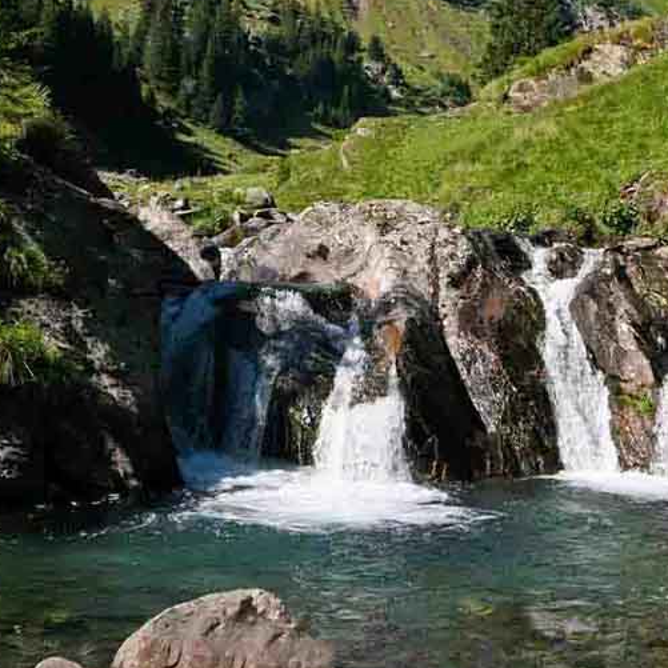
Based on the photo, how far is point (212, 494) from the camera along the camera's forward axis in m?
22.6

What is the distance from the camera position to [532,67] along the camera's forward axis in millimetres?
56057

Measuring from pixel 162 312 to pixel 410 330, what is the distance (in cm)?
733

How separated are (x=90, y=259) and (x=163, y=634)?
14793 millimetres

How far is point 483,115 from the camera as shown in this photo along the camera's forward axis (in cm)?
5451

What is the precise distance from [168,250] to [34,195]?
5704 mm

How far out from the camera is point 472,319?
28.7 metres

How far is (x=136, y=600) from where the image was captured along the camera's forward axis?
14.8 m

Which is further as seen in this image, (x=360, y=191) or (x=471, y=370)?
(x=360, y=191)

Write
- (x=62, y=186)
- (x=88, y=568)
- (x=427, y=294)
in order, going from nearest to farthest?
(x=88, y=568) < (x=62, y=186) < (x=427, y=294)

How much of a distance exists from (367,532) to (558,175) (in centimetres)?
2726

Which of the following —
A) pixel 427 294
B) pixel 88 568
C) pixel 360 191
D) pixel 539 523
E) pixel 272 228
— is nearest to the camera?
pixel 88 568

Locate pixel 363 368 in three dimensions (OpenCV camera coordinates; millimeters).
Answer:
(803, 946, 26747)

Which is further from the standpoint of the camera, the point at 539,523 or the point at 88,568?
the point at 539,523

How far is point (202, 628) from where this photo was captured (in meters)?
10.6

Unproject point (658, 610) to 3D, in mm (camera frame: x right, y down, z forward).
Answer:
(4723, 4022, 14218)

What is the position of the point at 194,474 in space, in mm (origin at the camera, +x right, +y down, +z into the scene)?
(-3487, 3487, 24545)

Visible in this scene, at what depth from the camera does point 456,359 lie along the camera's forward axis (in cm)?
2789

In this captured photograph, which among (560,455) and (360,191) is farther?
(360,191)

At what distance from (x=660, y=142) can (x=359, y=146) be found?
1943 cm

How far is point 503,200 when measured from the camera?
136ft

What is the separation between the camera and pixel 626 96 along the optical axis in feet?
159

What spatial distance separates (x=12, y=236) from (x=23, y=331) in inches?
98.5
